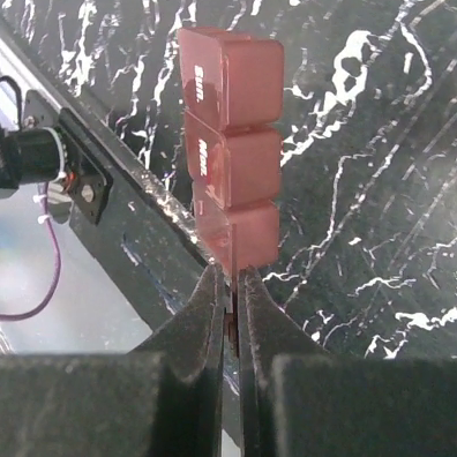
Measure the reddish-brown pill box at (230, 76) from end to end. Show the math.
Actual size: about 2.8 cm
Edges: (230, 32), (230, 129)
Size in the image = 129 - 32 = 97 px
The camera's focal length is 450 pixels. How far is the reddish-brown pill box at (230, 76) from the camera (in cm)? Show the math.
Depth = focal length * actual size / size in the image = 450 * 2.8 / 97 = 13.0 cm
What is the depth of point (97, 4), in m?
0.45
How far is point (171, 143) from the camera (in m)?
0.41
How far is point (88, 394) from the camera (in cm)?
3.3
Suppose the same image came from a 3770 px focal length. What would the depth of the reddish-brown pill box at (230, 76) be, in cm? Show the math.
Depth = focal length * actual size / size in the image = 3770 * 2.8 / 97 = 108.8 cm
